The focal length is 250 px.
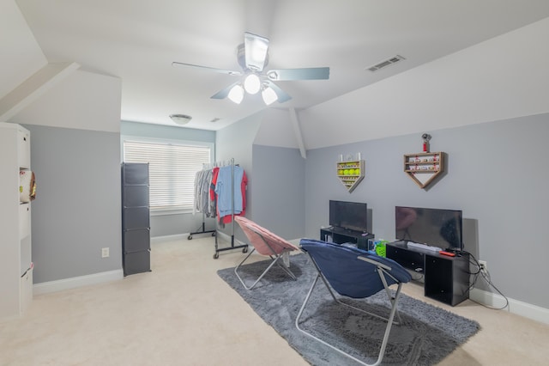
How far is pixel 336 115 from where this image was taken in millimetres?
3918

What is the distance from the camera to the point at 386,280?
6.63 feet

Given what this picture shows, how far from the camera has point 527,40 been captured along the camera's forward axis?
2.01 metres

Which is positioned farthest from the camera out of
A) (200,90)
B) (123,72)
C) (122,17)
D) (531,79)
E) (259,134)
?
(259,134)

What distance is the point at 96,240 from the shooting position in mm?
3252

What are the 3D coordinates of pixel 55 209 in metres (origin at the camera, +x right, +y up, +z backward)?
(-2.61, -0.31, -3.03)

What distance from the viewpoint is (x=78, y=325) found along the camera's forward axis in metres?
2.35

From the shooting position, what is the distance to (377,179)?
12.5 feet

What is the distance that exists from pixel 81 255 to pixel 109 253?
0.29m

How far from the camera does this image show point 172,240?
5.48 metres

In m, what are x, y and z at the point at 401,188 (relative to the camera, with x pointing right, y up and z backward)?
(1.75, -0.08, -3.49)

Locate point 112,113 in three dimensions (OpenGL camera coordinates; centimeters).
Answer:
(-202, 86, -318)

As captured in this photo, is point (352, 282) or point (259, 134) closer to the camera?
point (352, 282)

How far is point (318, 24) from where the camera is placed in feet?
6.29

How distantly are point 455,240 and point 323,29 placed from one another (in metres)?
2.54

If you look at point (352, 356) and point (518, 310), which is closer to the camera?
point (352, 356)

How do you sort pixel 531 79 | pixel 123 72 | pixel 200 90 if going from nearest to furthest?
pixel 531 79, pixel 123 72, pixel 200 90

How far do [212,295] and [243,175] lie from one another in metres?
2.19

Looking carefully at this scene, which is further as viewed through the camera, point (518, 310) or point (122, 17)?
point (518, 310)

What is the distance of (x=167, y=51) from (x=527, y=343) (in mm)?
3944

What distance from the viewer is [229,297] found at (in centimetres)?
285

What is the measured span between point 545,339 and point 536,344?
0.15 meters

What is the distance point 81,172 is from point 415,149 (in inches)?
167
